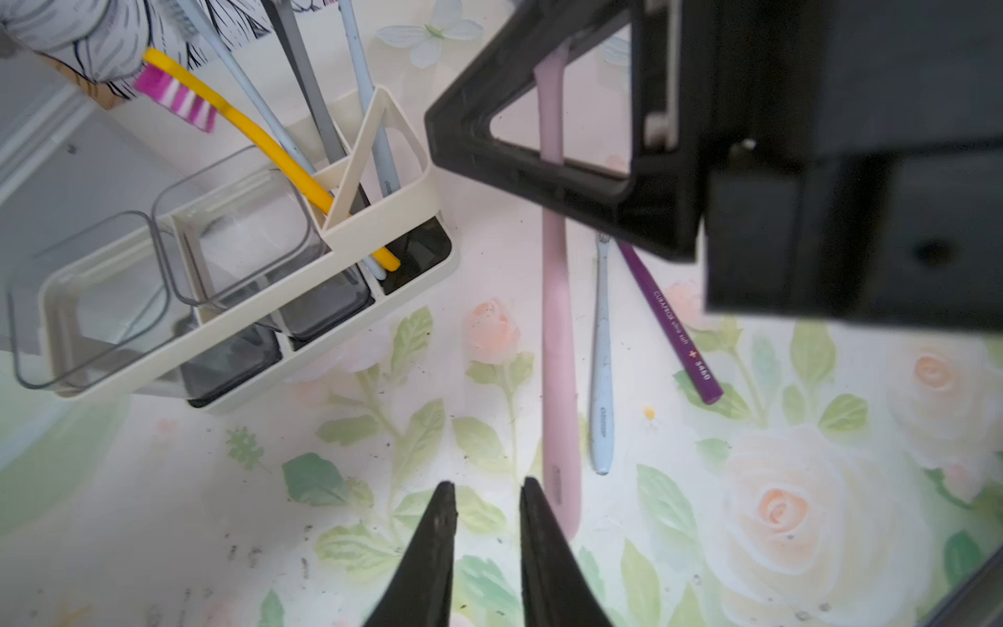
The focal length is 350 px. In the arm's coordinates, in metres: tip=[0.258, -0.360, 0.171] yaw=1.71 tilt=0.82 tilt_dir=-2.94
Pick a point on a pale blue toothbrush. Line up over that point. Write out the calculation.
Pale blue toothbrush: at (599, 353)
Where the gripper would land: (506, 463)
Error right in the picture ~ 0.073 m
Error up in the picture ~ 0.073 m
Picture right, in the arm's axes = (cos(yaw), sin(yaw)) = (cos(1.71), sin(1.71)) = (-0.139, 0.990)
Picture up, in the arm's axes = (-sin(yaw), cos(yaw)) = (-0.990, -0.139)
Move = error right * picture right + error up * picture up = 0.073 * (-0.139, 0.990) + 0.073 * (-0.990, -0.139) = (-0.082, 0.062) m
Goal = tip + move = (0.258, -0.360) + (-0.082, 0.062) = (0.176, -0.298) m
Distance to move = sqrt((-0.082)**2 + 0.062**2) = 0.103 m
Lined up to begin with (within 0.02 m)? 0.103 >= 0.02, so no
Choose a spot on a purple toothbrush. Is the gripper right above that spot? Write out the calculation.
Purple toothbrush: at (673, 331)
Where the gripper would land: (506, 463)
Error right in the picture ~ 0.128 m
Error up in the picture ~ 0.087 m
Picture right, in the arm's axes = (cos(yaw), sin(yaw)) = (cos(1.71), sin(1.71)) = (-0.139, 0.990)
Picture up, in the arm's axes = (-sin(yaw), cos(yaw)) = (-0.990, -0.139)
Move = error right * picture right + error up * picture up = 0.128 * (-0.139, 0.990) + 0.087 * (-0.990, -0.139) = (-0.104, 0.115) m
Goal = tip + move = (0.258, -0.360) + (-0.104, 0.115) = (0.154, -0.245) m
Distance to move = sqrt((-0.104)**2 + 0.115**2) = 0.155 m
Lined up (within 0.02 m)? 0.155 >= 0.02, so no
